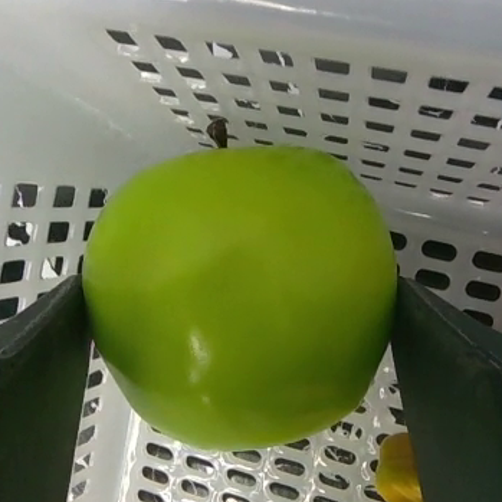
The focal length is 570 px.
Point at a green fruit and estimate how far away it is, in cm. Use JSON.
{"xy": [239, 278], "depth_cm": 11.1}
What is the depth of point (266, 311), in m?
0.111
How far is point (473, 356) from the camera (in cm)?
9.1
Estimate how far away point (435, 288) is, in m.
0.181
